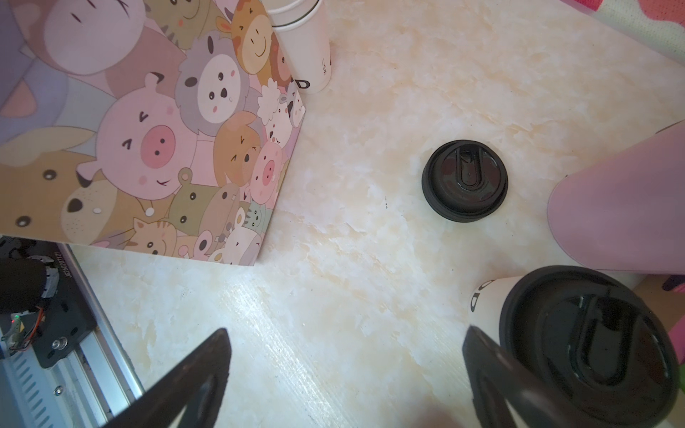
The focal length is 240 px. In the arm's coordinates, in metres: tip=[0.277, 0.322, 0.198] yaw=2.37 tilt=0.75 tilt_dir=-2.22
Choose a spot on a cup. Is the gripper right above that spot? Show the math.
Cup: at (298, 20)
Where the gripper would land: (363, 301)
Offset right in the picture ~ -0.054 m
Offset up in the picture ~ 0.240 m
Picture right, in the arm's axes = (cos(yaw), sin(yaw)) = (cos(2.37), sin(2.37)) = (-0.717, 0.697)
Picture up, in the arm's axes = (-sin(yaw), cos(yaw)) = (-0.697, -0.717)
Move = offset right * picture right + offset up * picture up = -0.054 * (-0.717, 0.697) + 0.240 * (-0.697, -0.717) = (-0.129, -0.210) m
Target = tip + move = (0.277, 0.322) + (-0.129, -0.210) = (0.148, 0.112) m
Distance to move = sqrt((-0.129)**2 + (-0.210)**2) = 0.246 m
Lined up (within 0.02 m)? 0.246 >= 0.02, so no
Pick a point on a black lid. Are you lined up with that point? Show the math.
Black lid: at (465, 183)
Where the gripper would land: (363, 301)
Offset right in the picture ~ 0.113 m
Offset up in the picture ~ 0.118 m
Picture right, in the arm's axes = (cos(yaw), sin(yaw)) = (cos(2.37), sin(2.37)) = (-0.717, 0.697)
Picture up, in the arm's axes = (-sin(yaw), cos(yaw)) = (-0.697, -0.717)
Move = offset right * picture right + offset up * picture up = 0.113 * (-0.717, 0.697) + 0.118 * (-0.697, -0.717) = (-0.163, -0.006) m
Target = tip + move = (0.277, 0.322) + (-0.163, -0.006) = (0.114, 0.316) m
Distance to move = sqrt((-0.163)**2 + (-0.006)**2) = 0.163 m
Lined up (within 0.02 m)? 0.163 >= 0.02, so no
